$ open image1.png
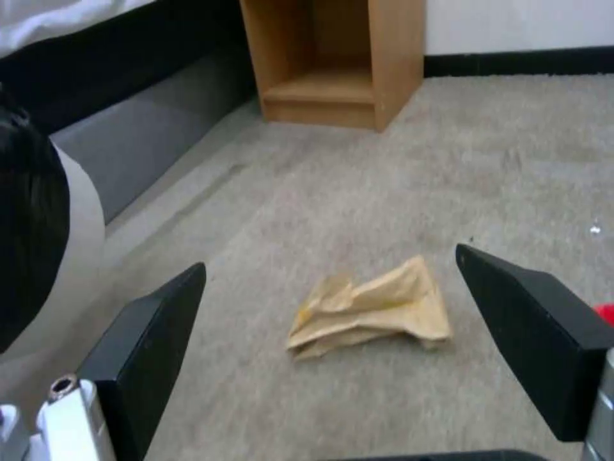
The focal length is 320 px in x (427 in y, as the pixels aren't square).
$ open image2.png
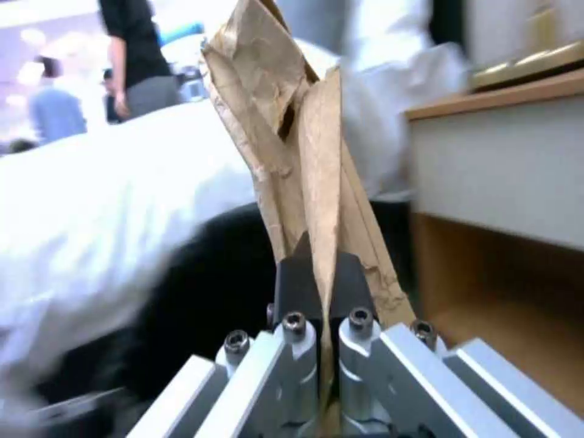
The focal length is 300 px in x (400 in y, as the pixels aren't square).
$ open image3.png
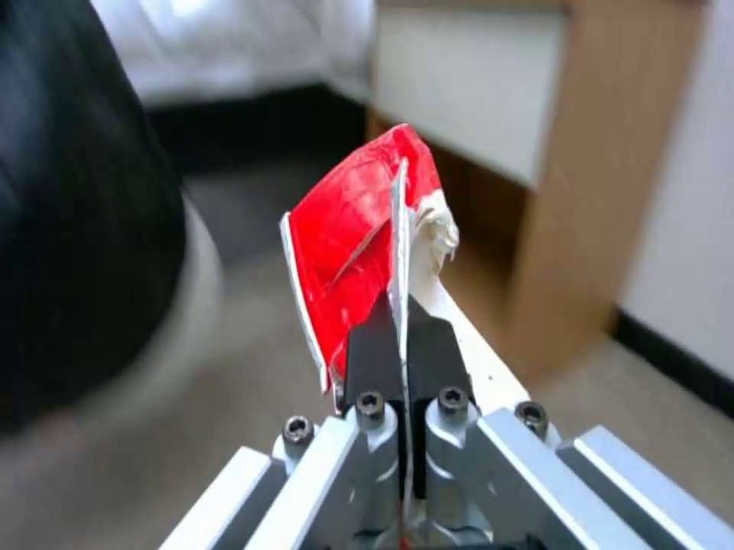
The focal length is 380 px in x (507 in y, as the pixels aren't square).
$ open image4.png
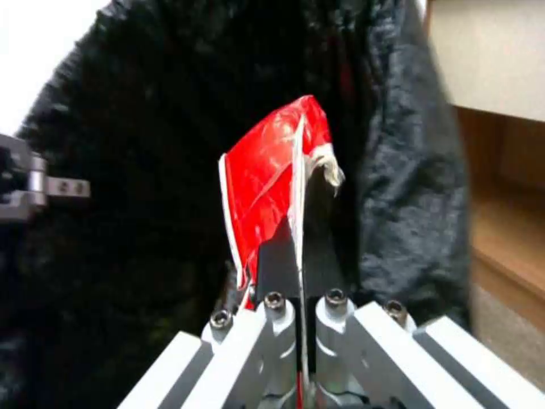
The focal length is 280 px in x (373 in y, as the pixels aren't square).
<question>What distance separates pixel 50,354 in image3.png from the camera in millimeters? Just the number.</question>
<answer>237</answer>
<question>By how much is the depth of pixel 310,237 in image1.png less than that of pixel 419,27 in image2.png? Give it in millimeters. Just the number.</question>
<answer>211</answer>
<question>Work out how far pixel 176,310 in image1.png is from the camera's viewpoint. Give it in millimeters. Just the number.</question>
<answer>104</answer>
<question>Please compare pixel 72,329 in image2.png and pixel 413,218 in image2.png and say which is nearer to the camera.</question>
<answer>pixel 72,329 in image2.png</answer>
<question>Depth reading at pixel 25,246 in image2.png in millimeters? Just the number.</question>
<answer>421</answer>
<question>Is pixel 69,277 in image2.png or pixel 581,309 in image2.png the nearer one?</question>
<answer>pixel 69,277 in image2.png</answer>
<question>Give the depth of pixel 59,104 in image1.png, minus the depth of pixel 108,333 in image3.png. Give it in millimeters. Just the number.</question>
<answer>390</answer>
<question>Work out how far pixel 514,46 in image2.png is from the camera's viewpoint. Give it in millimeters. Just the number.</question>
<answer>703</answer>
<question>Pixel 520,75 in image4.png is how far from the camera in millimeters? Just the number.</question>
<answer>435</answer>
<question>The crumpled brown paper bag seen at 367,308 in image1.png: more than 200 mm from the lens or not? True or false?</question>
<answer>true</answer>
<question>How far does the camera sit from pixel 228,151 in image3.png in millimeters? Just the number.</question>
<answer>722</answer>
